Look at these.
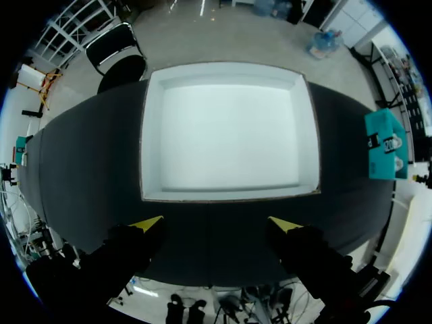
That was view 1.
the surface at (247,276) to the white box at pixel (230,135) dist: 17.2 in
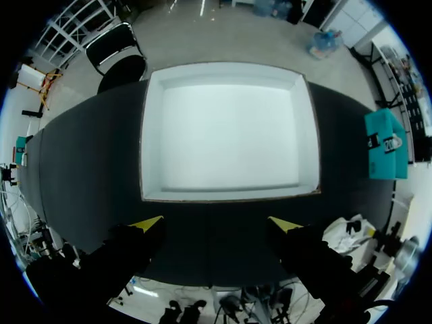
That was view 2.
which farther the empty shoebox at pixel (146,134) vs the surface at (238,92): The surface at (238,92)
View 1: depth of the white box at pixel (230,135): 13.8 in
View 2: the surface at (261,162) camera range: 13.7 in
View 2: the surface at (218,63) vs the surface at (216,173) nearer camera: The surface at (218,63)
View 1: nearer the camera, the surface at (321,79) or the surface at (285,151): The surface at (285,151)
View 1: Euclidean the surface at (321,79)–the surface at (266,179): 21.8 in
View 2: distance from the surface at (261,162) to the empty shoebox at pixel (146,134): 11.0 in
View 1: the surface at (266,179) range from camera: 13.7 in
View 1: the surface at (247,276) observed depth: 13.7 in
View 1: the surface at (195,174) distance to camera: 13.8 in
